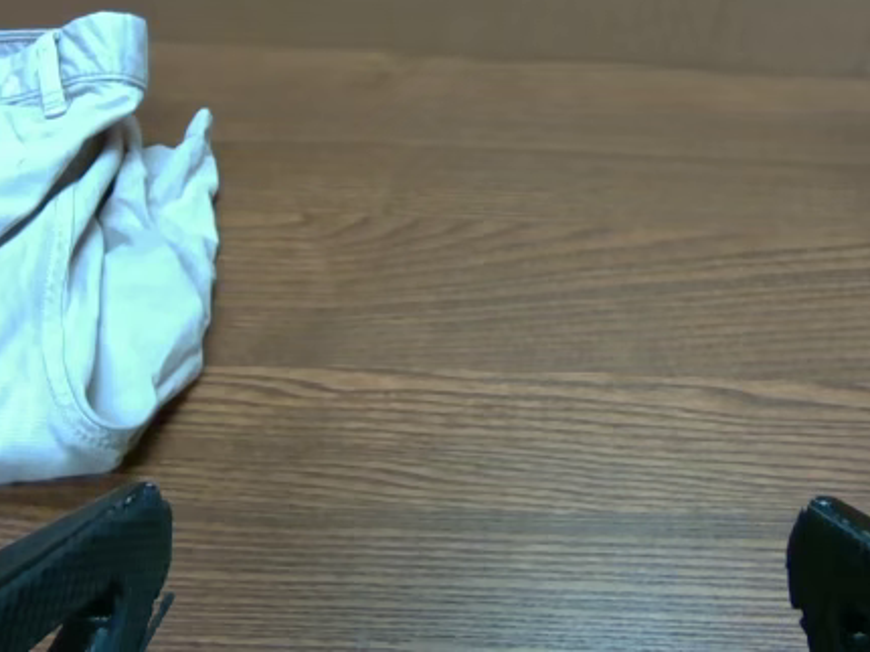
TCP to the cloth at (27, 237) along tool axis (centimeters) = 19.4
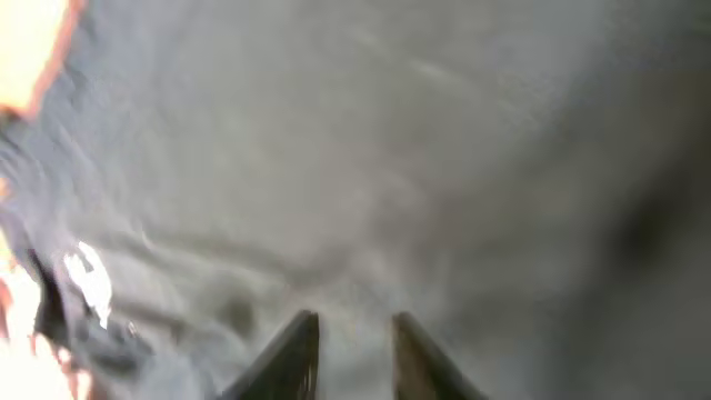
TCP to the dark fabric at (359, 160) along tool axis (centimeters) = 6.8
